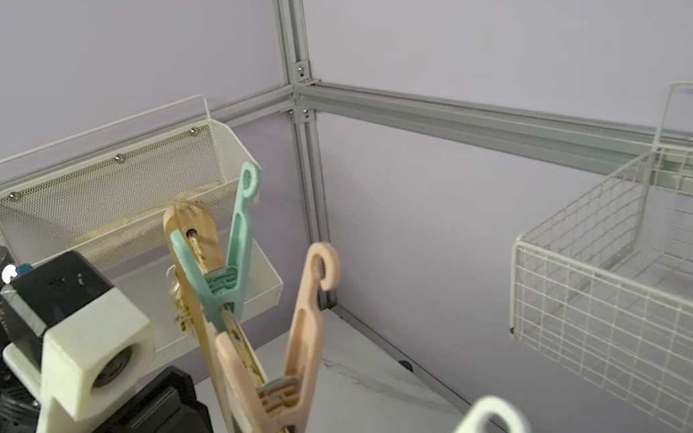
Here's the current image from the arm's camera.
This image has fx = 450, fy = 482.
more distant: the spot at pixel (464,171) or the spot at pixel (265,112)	The spot at pixel (265,112)
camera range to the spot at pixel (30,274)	14 cm
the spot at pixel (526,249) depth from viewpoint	31 cm
